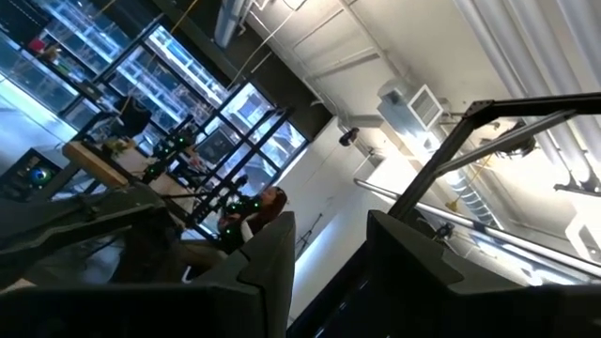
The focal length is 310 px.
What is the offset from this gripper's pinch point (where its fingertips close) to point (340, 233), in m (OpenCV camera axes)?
(0.606, 1.009, 5.005)

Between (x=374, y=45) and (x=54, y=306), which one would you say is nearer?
(x=54, y=306)

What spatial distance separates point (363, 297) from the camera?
9.380 ft

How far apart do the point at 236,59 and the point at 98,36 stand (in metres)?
1.842

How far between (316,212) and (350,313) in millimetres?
2625

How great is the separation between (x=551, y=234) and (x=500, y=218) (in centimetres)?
56.8

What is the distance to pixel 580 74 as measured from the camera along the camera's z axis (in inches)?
62.18

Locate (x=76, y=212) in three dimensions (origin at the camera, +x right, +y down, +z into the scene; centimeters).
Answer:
(-24.3, 4.3, 32.2)

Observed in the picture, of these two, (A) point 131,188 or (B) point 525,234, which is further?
(B) point 525,234

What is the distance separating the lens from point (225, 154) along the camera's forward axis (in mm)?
3351

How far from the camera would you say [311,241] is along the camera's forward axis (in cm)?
536.5

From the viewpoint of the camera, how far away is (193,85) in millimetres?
4433

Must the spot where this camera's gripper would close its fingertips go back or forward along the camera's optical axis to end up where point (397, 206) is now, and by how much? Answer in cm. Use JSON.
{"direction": "forward", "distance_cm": 65.5}

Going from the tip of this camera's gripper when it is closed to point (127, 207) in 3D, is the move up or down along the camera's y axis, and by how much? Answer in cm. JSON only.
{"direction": "down", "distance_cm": 2.7}

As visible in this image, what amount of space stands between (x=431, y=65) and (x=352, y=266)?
110.31 inches

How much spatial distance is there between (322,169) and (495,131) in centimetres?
295.5

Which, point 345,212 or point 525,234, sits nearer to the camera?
point 525,234

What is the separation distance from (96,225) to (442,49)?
300.4 cm

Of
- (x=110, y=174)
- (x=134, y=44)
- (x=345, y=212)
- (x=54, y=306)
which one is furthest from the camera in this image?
(x=345, y=212)

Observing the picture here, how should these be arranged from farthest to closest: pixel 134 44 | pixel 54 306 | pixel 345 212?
pixel 345 212
pixel 134 44
pixel 54 306

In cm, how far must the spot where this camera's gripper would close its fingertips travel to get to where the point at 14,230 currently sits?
28.9

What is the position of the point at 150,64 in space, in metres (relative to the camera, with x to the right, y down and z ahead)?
(-2.123, -1.496, 4.194)

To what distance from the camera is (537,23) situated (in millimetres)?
1414

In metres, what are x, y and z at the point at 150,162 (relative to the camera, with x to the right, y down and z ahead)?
(-1.076, -0.064, 2.132)

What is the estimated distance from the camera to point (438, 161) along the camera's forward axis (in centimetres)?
78.3

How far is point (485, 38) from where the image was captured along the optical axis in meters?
1.632

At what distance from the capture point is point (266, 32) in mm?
4835
